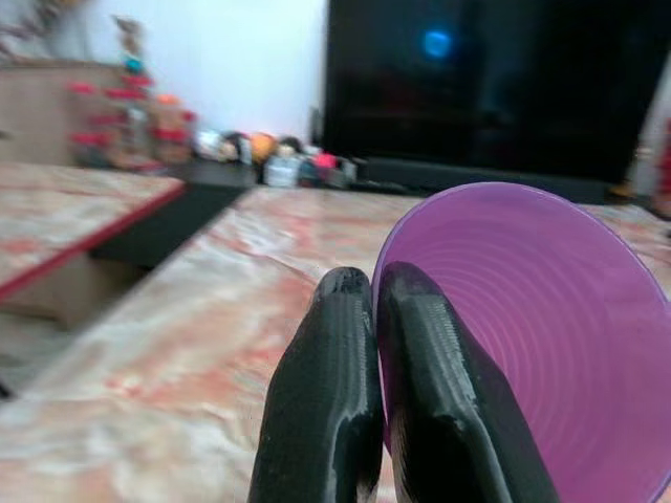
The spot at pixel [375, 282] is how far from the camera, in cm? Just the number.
9.6
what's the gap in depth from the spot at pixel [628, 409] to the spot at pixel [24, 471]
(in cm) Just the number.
16.1
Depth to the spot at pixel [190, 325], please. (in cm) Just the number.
40.6
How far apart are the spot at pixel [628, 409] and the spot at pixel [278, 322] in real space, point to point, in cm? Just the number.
34.0
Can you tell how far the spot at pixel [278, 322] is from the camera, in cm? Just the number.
41.5
